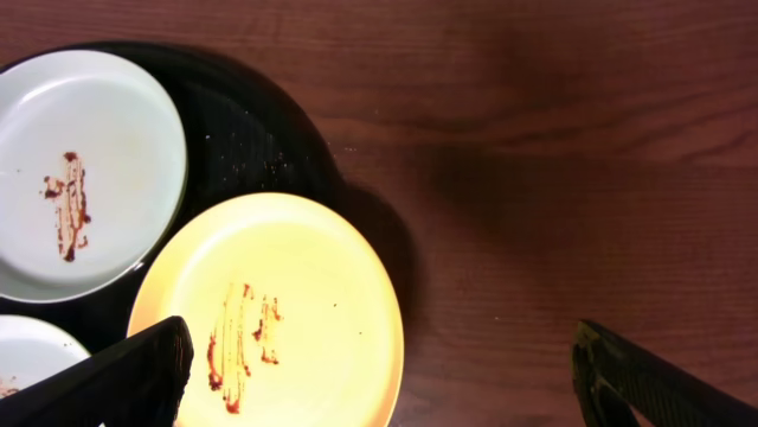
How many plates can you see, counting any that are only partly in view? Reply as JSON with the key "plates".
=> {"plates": 3}
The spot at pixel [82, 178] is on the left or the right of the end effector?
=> Left.
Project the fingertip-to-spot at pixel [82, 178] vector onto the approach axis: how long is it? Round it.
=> 20cm.
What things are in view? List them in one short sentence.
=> I see a yellow plate, white plates with reddish-brown smears, a round black surface beneath them, a dark wooden surface and my two black gripper fingers.
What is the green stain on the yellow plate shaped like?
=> The stains are reddish-brown, not green; they're streaks.
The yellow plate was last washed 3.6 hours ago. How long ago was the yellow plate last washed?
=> 3.6 hours ago
